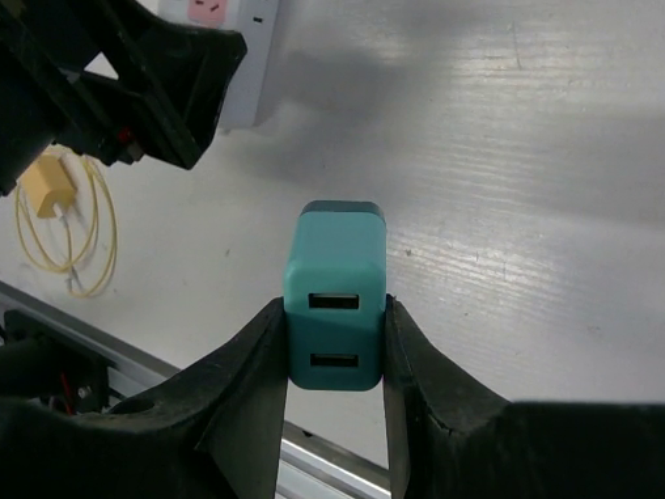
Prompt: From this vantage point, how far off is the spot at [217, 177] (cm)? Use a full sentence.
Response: The range from the camera to the spot at [217, 177] is 36.5 centimeters.

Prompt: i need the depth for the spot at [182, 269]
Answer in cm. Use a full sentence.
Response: From the lens, the spot at [182, 269] is about 40.6 centimeters away.

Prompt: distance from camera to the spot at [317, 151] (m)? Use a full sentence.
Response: The spot at [317, 151] sits 0.308 meters from the camera.

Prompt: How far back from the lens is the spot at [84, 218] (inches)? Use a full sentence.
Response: The distance from the camera to the spot at [84, 218] is 19.1 inches.

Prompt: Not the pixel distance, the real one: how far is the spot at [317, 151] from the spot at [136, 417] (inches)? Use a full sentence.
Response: The Euclidean distance from the spot at [317, 151] to the spot at [136, 417] measures 10.0 inches.

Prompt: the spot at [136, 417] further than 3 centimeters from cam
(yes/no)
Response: yes

